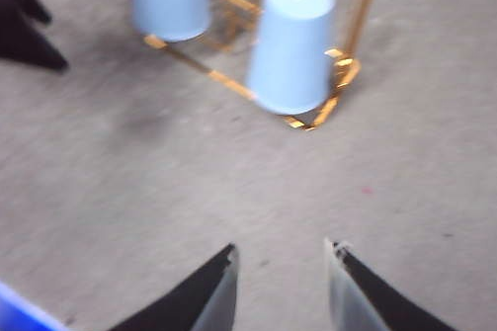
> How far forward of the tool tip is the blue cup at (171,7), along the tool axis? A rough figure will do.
approx. 34 cm
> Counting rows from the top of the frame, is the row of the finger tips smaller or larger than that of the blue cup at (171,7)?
larger
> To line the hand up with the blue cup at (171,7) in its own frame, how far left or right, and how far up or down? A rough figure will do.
left 11 cm, then up 6 cm
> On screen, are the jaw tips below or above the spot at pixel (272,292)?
above
